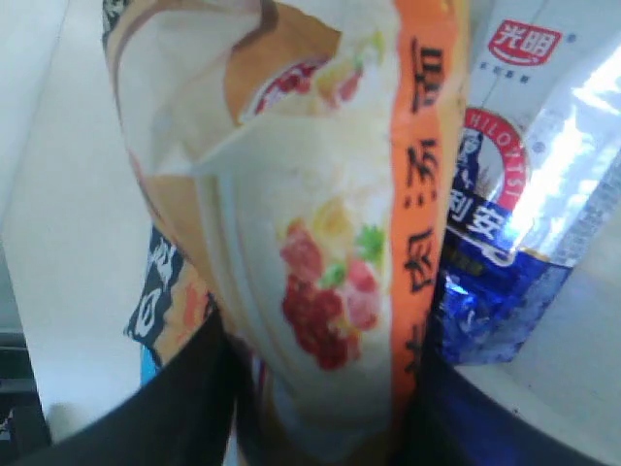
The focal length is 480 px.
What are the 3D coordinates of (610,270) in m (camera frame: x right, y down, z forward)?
(0.088, 0.017, 0.140)

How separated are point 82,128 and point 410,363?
568 mm

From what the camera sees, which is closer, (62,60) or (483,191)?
(483,191)

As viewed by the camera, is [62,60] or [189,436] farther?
[62,60]

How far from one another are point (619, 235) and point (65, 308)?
493 millimetres

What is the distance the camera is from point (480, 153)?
12.3 cm

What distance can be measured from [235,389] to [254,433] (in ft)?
0.059

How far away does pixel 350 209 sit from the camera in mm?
65

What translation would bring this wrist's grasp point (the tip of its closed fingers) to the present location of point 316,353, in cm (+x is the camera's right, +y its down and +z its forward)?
(0.2, -1.1, -5.1)

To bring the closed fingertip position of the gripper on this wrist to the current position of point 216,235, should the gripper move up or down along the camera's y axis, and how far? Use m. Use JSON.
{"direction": "up", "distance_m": 0.029}

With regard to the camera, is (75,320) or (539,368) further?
(75,320)

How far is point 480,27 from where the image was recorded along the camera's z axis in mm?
130

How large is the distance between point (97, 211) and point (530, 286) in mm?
435

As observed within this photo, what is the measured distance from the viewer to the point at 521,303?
0.422 ft

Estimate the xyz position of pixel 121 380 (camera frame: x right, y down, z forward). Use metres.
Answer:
(-0.140, 0.125, 0.361)

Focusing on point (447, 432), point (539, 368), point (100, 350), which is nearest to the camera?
point (447, 432)

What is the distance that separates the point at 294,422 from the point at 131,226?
1.188 feet

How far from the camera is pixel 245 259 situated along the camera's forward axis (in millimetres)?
68

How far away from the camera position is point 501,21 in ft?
0.412

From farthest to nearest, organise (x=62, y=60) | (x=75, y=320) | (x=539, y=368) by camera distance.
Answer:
(x=62, y=60), (x=75, y=320), (x=539, y=368)

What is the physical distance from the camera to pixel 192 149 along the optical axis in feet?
0.230

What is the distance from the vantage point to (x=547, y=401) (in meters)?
0.147

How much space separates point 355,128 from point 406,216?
15 mm

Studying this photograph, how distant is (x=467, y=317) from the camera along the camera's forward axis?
12.7cm

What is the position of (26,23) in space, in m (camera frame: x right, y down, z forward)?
(-0.407, -0.272, 0.695)

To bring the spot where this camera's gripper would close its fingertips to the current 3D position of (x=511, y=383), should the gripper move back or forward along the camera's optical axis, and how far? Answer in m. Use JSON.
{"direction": "forward", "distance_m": 0.035}

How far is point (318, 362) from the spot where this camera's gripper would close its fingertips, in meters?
0.051
